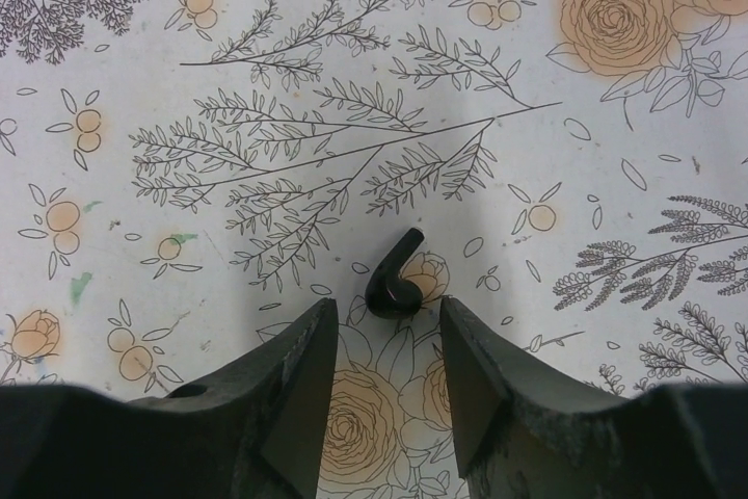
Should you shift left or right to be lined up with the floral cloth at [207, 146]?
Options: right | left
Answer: left
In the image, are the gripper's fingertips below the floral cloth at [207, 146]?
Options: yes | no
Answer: yes
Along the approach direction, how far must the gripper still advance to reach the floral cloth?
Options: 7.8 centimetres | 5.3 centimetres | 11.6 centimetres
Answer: 5.3 centimetres
